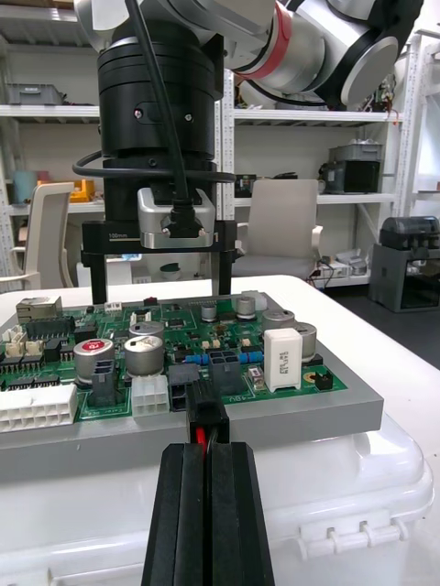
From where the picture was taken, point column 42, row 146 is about 2.6 m away.
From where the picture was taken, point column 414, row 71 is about 2.6 m away.
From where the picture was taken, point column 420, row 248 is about 2.7 m away.
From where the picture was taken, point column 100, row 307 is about 0.3 m away.
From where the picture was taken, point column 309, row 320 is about 0.7 m away.
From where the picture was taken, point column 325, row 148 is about 3.1 m away.
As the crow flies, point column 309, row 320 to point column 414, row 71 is 2.9 m.
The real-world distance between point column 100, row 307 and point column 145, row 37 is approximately 0.2 m.
